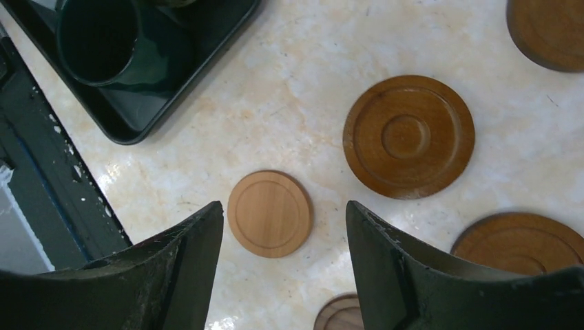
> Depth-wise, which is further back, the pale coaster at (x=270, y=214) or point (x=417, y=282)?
The pale coaster at (x=270, y=214)
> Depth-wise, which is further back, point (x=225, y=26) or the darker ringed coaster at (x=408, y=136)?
Point (x=225, y=26)
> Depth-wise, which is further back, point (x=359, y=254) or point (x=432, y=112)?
Point (x=432, y=112)
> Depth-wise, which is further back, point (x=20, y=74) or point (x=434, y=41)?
Point (x=20, y=74)
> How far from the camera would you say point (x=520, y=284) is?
Around 42 mm
